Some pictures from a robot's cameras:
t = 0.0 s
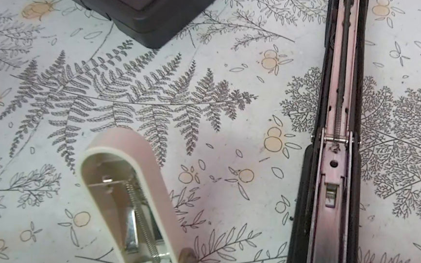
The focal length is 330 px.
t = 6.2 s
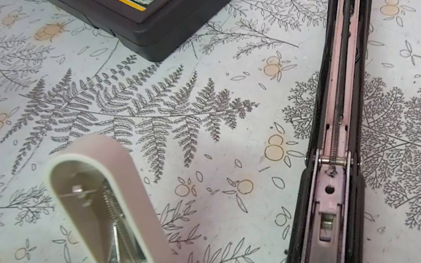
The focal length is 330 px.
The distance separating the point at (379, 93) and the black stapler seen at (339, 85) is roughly 4.2 centimeters.
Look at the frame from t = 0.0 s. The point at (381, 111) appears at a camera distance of 18.4 centimeters.
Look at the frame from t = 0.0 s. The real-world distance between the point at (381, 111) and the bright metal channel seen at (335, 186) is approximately 7.5 centimeters.
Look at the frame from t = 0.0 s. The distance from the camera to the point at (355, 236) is 12.8 centimeters.
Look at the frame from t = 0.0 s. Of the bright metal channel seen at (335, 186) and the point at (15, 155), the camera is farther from the point at (15, 155).
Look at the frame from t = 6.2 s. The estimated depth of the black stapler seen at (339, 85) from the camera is 15.4 centimeters.
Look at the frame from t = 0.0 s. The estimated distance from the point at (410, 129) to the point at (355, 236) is 8.5 centimeters.
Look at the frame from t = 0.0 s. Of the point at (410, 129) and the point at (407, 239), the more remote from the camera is the point at (410, 129).
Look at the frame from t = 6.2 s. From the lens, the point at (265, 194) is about 16.5 centimeters away.
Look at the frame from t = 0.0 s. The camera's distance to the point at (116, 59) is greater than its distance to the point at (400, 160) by 9.0 centimeters.
